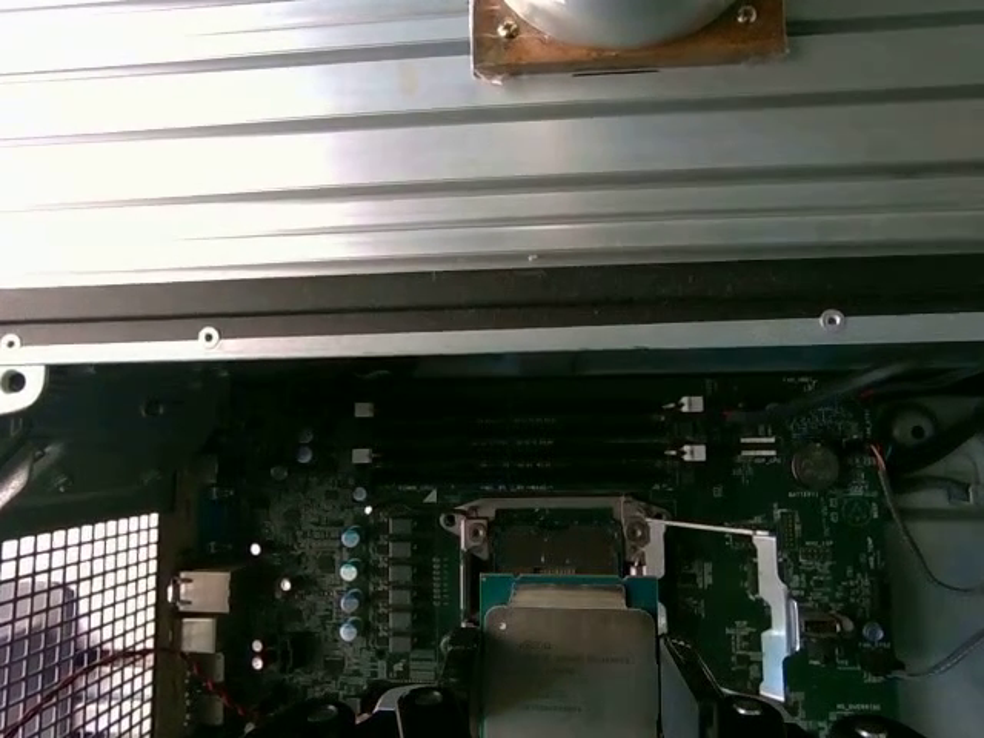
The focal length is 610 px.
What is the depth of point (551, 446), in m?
0.276
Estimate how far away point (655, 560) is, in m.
0.259
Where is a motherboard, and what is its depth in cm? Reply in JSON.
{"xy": [354, 477], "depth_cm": 28.3}
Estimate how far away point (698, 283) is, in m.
0.130
